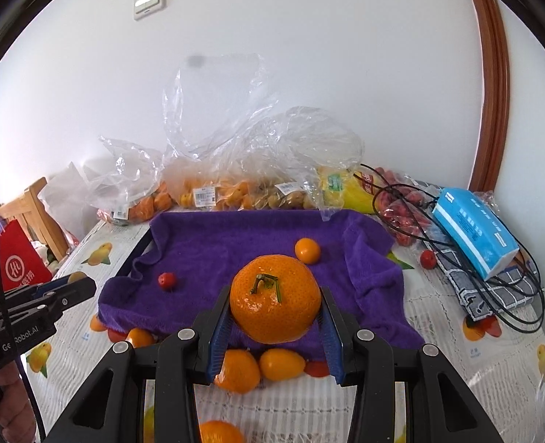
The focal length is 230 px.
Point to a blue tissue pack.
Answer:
(473, 231)

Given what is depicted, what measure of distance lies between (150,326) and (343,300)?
21.4cm

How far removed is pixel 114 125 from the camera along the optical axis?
0.459m

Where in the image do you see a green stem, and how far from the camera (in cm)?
[275, 281], 9.8 cm

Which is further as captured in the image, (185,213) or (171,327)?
(185,213)

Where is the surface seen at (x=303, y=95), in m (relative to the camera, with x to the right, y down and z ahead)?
(0.061, -0.255, 0.402)

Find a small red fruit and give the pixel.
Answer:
(166, 280)

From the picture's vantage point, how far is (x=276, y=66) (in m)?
0.373

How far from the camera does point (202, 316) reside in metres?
0.086

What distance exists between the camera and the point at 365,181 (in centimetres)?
38.3

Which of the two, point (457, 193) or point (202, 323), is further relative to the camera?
point (457, 193)

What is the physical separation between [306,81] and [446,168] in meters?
0.392

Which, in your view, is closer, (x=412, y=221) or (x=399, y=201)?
(x=412, y=221)

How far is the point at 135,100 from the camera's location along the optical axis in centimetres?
42.2

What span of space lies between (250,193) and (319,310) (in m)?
0.328

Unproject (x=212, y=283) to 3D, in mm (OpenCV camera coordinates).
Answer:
(-77, 79, 272)

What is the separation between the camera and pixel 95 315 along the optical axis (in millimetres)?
228

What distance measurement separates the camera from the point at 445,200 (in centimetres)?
28.5

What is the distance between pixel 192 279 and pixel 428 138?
547 millimetres

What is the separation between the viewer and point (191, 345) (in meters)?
0.069

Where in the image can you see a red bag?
(15,267)
